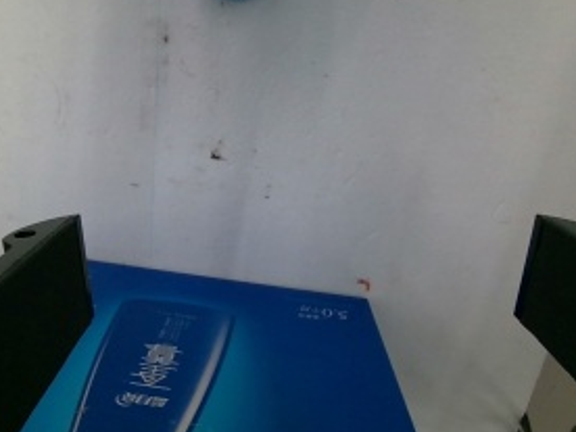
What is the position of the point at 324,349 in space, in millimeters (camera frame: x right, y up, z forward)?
(20, -75, 254)

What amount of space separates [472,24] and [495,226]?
0.13 metres

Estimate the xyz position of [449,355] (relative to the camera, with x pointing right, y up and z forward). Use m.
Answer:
(0.119, -0.103, 0.340)

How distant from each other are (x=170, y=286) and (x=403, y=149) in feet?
0.57

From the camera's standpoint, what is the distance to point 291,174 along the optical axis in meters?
0.29

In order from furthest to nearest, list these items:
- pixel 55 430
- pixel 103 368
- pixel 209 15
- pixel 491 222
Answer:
pixel 491 222 > pixel 209 15 > pixel 103 368 > pixel 55 430

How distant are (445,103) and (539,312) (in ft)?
0.69

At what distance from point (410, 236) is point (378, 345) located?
3.19 inches

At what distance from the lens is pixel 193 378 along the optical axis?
0.698 feet

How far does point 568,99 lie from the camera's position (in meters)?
0.29

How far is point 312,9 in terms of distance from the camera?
0.27m

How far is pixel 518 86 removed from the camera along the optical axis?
283 mm

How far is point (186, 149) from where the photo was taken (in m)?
0.29

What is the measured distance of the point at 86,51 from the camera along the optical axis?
0.27 m

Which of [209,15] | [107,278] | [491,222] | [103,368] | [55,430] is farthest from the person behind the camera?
[491,222]

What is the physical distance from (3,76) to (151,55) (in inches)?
3.72

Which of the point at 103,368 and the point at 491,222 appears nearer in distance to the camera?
the point at 103,368

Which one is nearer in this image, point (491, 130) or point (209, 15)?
point (209, 15)

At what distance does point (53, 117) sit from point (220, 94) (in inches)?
4.24

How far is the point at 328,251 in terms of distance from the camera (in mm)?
312

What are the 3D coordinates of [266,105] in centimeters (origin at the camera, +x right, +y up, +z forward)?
(-1.4, 6.8, 28.1)

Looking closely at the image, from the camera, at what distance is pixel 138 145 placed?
286mm

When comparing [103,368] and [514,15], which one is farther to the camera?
[514,15]
